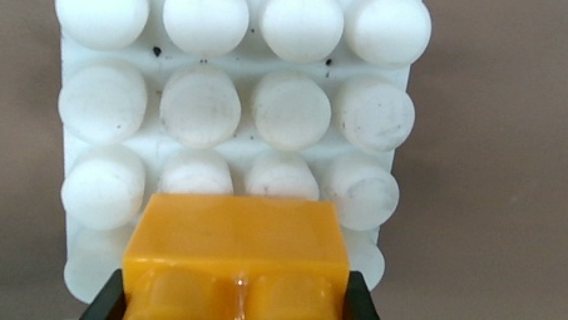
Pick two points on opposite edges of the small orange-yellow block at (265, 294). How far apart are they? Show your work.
Actual span ≈ 5.9 cm
Endpoints: (124, 291), (342, 297)
Apparent span = √((342 − 124)² + (297 − 291)²) = 218 px
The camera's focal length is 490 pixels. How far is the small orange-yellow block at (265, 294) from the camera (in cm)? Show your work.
Depth = focal length × actual span / apparent span = 490 × 5.9 / 218 = 13.3 cm
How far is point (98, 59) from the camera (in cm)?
16.5
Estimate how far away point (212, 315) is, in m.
0.123
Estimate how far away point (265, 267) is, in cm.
13.1
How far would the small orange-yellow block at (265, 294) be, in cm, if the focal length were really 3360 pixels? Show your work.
Depth = focal length × actual span / apparent span = 3360 × 5.9 / 218 = 90.9 cm
